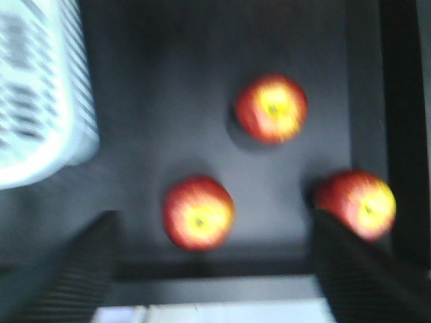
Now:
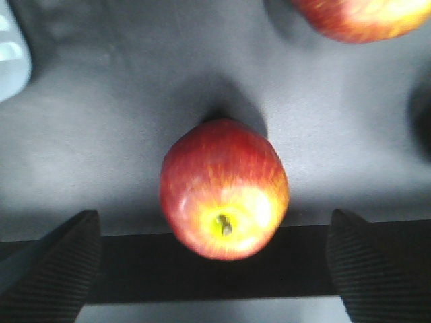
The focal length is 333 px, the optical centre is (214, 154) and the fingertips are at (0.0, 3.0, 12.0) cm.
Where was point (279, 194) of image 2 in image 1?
[229, 210]
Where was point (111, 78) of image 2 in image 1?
[138, 156]
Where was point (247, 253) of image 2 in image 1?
[210, 242]
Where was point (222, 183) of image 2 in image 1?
[202, 198]
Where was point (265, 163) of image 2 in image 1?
[224, 194]
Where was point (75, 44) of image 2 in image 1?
[121, 137]
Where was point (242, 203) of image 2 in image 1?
[211, 210]
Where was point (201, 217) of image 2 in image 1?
[188, 216]
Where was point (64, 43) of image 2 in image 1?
[115, 135]
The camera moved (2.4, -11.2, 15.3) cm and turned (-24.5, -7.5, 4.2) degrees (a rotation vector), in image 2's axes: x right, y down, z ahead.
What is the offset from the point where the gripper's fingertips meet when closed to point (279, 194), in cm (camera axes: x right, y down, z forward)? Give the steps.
Same point in image 1: (229, 210)
Lens distortion: small
Without the rotation = (229, 210) rotated by (24.5, 7.5, -4.2) degrees = (273, 62)
Shift in y = 62 - 194 = -132 px
Pixels from centre = 62 - 154 = -92 px
Depth = (focal length * move down - pixels from centre * move ahead) / shift = (333 * (-11.2) - (-92) * 15.3) / (-132) = (-3729.6 - (-1407.6)) / (-132) = -2322 / (-132) = 17.6 cm
Right of the camera = (x - centre x) * depth / focal length = (279 - 214) * 17.6 / 333 = 3.4 cm
Down from the camera = (y - centre y) * depth / focal length = (194 - 154) * 17.6 / 333 = 2.1 cm
Offset = (right, down, depth) - fingertips = (3.4, 2.1, 17.6) - (0.0, 3.0, 12.0) = (3.4, -0.9, 5.6) cm
Between the fingers? no
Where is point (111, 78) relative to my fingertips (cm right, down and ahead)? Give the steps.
Same point in image 1: (138, 156)
Lens distortion: small
Without the rotation = (138, 156) rotated by (24.5, 7.5, -4.2) degrees = (173, 11)
Shift in y = 11 - 78 = -67 px
Pixels from centre = 11 - 154 = -143 px
Depth = (focal length * move down - pixels from centre * move ahead) / shift = (333 * (-11.2) - (-143) * 15.3) / (-67) = (-3729.6 - (-2187.9)) / (-67) = -1541.7 / (-67) = 23.0 cm
Right of the camera = (x - centre x) * depth / focal length = (111 - 214) * 23.0 / 333 = -7.1 cm
Down from the camera = (y - centre y) * depth / focal length = (78 - 154) * 23.0 / 333 = -5.2 cm
Offset = (right, down, depth) - fingertips = (-7.1, -5.2, 23.0) - (0.0, 3.0, 12.0) = (-7.1, -8.2, 11.0) cm
Between the fingers? no
